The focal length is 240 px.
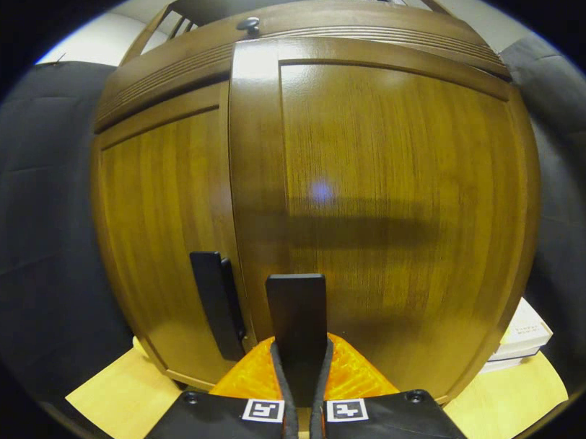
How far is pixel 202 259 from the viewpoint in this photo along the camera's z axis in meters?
0.179

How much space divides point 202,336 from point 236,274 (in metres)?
0.137

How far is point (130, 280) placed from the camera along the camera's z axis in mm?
262

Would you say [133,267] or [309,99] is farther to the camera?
[133,267]

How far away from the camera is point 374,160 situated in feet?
0.568

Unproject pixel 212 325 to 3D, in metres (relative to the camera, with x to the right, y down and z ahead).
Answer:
(-0.079, 0.113, 0.192)

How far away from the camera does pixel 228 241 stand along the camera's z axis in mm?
209

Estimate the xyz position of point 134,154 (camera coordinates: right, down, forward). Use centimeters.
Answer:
(-19.2, -9.4, 22.4)

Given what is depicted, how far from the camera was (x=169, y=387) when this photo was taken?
0.341m

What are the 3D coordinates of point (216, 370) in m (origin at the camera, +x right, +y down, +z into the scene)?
(-0.119, 0.249, 0.262)

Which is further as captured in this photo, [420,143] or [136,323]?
[136,323]

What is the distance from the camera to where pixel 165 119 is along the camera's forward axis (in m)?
0.207

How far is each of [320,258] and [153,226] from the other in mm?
191

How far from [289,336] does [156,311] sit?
0.257 m

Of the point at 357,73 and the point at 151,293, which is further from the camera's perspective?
the point at 151,293

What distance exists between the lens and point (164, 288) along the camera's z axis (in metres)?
0.246

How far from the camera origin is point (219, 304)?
0.186 meters

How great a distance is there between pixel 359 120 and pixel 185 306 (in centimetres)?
28.9

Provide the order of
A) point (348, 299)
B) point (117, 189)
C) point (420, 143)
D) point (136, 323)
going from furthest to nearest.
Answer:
point (136, 323)
point (117, 189)
point (348, 299)
point (420, 143)

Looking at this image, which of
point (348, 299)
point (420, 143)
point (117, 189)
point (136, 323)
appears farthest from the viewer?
point (136, 323)

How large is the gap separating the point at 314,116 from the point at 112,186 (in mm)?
271

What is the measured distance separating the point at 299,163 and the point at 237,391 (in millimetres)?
173

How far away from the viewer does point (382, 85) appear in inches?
6.43
